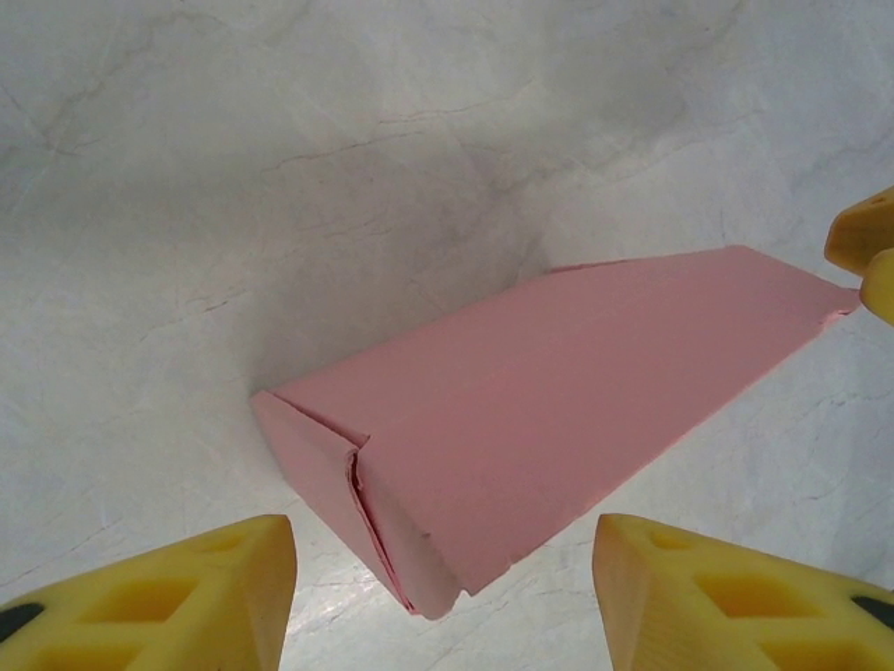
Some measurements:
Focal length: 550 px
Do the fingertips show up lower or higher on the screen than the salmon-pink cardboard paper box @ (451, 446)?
lower
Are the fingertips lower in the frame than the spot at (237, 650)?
no
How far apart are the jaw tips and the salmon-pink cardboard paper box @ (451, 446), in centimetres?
2.8 cm
